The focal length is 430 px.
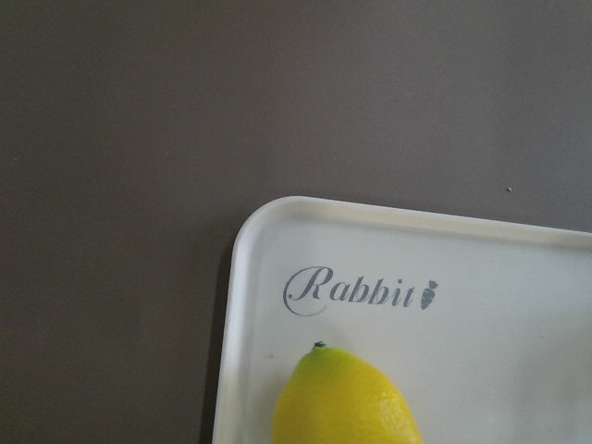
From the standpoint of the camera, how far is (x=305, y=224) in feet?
0.79

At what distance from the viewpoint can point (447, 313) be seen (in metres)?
0.25

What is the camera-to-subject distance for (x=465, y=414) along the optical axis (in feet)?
0.79

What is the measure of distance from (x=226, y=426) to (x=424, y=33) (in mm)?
259

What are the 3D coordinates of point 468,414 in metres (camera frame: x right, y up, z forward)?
(0.096, -0.107, 0.240)

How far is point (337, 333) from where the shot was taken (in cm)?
23.6

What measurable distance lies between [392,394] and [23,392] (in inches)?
6.92

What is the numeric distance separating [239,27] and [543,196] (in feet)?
0.71

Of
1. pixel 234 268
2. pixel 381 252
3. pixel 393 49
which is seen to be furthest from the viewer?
pixel 393 49

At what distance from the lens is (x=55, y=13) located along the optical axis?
23.7cm

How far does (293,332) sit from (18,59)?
20.9 cm

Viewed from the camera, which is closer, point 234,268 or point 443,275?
point 234,268

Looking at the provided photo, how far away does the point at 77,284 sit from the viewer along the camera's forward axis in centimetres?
22.0

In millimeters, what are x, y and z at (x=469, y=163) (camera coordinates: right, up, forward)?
(107, 38, 267)

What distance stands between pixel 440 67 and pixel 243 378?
221 millimetres

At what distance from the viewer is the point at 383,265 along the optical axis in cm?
24.6

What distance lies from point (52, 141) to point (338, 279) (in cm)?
17.1

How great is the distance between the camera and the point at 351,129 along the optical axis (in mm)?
257

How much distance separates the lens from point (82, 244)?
0.22 meters

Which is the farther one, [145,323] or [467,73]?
[467,73]

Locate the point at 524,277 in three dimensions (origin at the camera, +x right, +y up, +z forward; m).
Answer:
(0.137, -0.032, 0.259)

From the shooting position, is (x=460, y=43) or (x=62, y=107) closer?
(x=62, y=107)

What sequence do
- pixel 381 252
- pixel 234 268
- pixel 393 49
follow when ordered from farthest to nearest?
pixel 393 49, pixel 381 252, pixel 234 268
